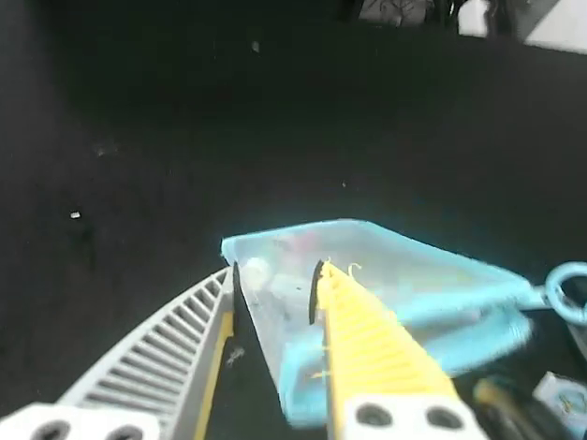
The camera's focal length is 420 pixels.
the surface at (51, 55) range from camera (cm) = 44.3
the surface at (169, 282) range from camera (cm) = 36.6
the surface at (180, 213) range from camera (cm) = 38.9
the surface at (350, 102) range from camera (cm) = 45.4
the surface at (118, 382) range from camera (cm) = 8.5
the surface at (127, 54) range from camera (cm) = 45.2
